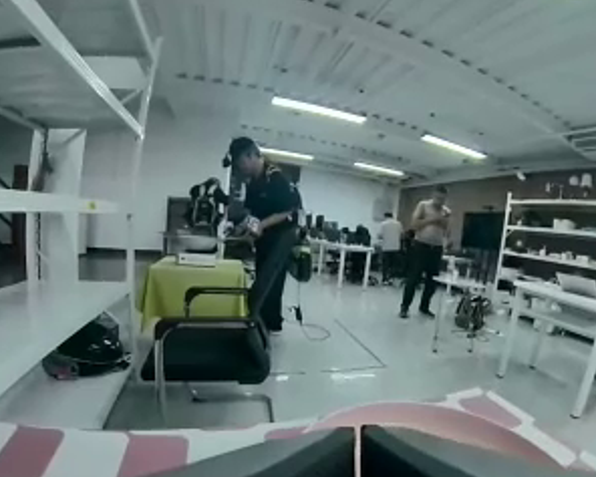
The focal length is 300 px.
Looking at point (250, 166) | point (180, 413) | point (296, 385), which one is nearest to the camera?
point (180, 413)

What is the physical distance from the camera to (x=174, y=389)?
1576 millimetres

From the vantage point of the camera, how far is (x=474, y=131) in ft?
13.893

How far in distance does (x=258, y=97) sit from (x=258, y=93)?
12.4 centimetres

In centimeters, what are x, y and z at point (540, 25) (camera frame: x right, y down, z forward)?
(180.4, -180.6, 172.1)

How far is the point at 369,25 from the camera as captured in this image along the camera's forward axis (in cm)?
238.7

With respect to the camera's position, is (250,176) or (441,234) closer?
(250,176)

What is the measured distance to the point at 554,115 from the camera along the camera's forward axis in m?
2.947

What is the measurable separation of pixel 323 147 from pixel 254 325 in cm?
523.6

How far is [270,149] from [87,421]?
5.304 m

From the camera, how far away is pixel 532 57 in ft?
7.007

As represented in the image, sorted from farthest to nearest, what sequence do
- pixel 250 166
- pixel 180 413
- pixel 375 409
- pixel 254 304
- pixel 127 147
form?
pixel 127 147, pixel 250 166, pixel 180 413, pixel 254 304, pixel 375 409

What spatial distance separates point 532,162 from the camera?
4281mm

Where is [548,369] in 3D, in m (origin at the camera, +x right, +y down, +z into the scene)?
(2.234, 1.141, 1.980)

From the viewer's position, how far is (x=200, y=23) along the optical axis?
2706 mm

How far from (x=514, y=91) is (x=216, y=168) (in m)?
4.454

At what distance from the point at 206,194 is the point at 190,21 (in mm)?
2336

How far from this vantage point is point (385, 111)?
430.0 cm

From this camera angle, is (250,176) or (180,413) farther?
(250,176)

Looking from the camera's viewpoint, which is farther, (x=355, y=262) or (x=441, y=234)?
(x=355, y=262)

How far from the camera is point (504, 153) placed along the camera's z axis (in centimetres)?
457.6

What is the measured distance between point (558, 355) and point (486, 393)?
3210mm

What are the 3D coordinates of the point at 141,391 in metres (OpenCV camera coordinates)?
(-0.873, 0.791, 1.465)
